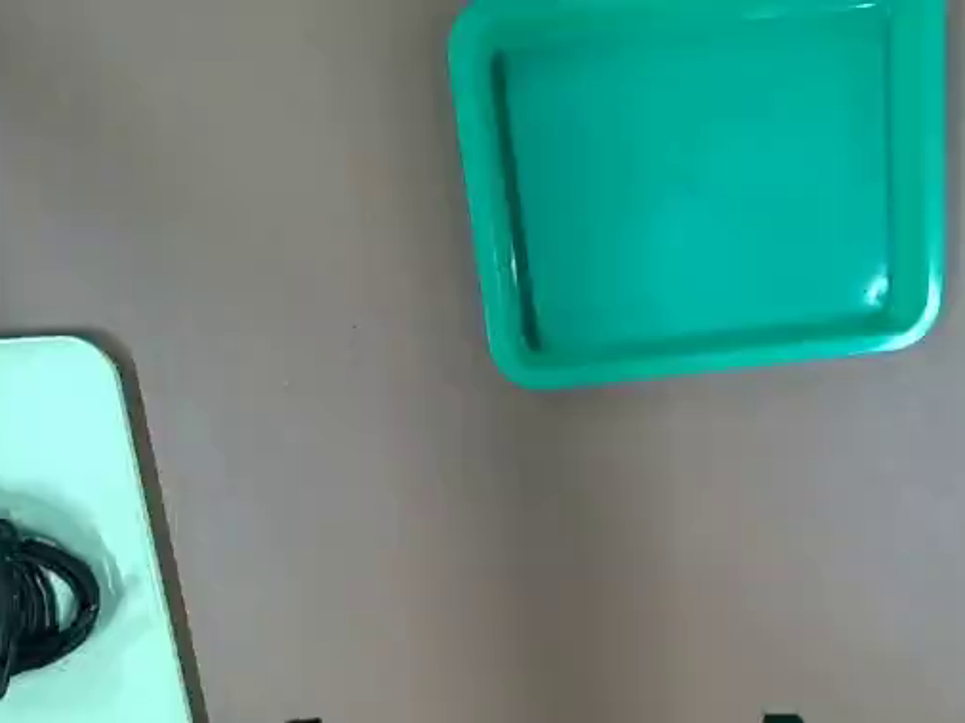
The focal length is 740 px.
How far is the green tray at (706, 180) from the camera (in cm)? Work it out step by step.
Actual span ≈ 33.8 cm
Edges: (468, 194), (944, 194)
Span in pixels = 944 - 468 = 476 px
Distance from the camera = focal length * actual span / span in pixels = 740 * 33.8 / 476 = 52.5 cm
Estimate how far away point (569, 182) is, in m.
0.537
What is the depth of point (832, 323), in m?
0.560
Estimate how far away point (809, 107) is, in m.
0.529
